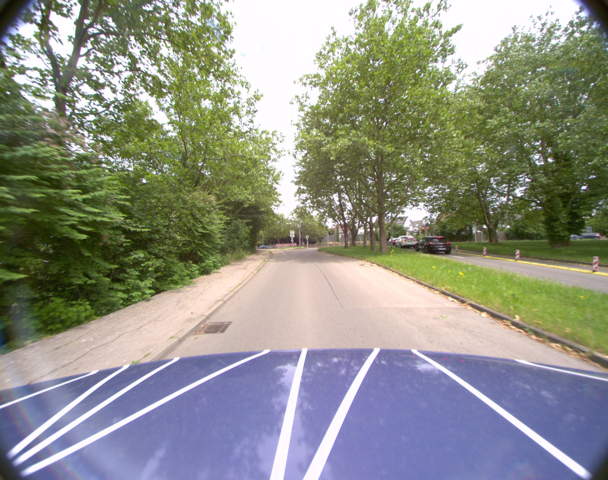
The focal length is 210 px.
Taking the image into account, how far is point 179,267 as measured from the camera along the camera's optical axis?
7.44 m

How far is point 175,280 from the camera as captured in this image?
6721 millimetres

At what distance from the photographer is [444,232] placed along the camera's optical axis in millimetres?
59229

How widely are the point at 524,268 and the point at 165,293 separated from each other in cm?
1655

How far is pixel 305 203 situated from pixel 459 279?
22.1 metres

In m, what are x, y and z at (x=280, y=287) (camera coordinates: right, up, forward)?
(-0.87, -1.57, 7.49)

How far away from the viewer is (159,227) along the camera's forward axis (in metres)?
6.34

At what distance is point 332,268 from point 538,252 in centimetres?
1839

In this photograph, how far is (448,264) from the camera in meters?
10.9

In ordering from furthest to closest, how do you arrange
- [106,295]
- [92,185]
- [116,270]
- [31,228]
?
[116,270]
[106,295]
[92,185]
[31,228]

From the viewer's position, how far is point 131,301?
4.96 meters

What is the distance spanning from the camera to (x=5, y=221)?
272cm

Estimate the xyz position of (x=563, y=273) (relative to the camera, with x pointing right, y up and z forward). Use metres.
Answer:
(11.56, -1.42, 9.58)

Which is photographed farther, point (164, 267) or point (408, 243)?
point (408, 243)

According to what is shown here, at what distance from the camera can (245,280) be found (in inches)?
339

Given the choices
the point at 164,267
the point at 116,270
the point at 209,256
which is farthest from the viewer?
the point at 209,256

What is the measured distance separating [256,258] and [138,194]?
552 inches

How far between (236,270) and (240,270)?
226 millimetres

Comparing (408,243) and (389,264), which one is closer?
(389,264)

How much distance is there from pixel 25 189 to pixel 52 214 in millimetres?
469

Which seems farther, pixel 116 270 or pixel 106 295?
pixel 116 270

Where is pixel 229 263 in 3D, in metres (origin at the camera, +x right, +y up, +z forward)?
(-4.73, -1.34, 13.35)

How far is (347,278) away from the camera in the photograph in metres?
8.45
